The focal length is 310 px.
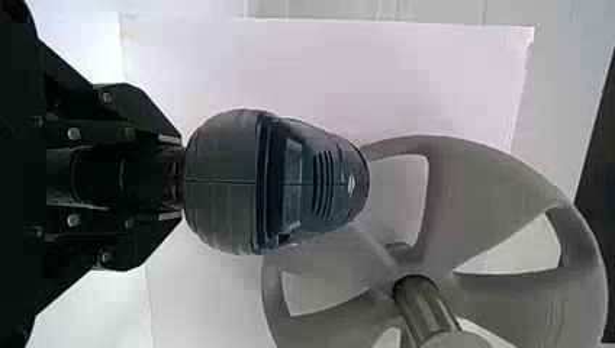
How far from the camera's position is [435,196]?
246 mm

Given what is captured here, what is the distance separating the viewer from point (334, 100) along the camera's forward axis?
1.042 feet

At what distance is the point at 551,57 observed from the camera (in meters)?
0.845

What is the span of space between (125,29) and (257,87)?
14.2 centimetres

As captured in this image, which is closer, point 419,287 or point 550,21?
point 419,287

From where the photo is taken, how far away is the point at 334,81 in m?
0.313

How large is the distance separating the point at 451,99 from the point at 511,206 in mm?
127

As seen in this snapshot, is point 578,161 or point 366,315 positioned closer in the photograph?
point 366,315

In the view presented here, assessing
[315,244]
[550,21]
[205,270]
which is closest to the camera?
[315,244]

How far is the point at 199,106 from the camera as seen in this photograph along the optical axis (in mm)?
322

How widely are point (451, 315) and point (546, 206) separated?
0.109 meters

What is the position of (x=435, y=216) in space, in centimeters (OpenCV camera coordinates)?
(10.3, 3.2, 25.0)

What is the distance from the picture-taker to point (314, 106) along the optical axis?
0.320 metres

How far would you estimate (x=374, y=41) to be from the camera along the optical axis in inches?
11.92

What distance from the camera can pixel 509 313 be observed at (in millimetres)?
258

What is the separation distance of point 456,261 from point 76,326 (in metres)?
0.343

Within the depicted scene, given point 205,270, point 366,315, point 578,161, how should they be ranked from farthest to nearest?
point 578,161, point 205,270, point 366,315

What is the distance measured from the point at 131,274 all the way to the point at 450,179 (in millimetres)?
347

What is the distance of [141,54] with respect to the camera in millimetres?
313

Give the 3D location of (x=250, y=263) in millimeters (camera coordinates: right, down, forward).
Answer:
(-66, 101, 363)

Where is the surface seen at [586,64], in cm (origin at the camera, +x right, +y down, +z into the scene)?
(76.6, -30.6, 85.0)

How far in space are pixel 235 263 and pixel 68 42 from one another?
0.262 m

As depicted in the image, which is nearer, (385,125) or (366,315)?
(366,315)
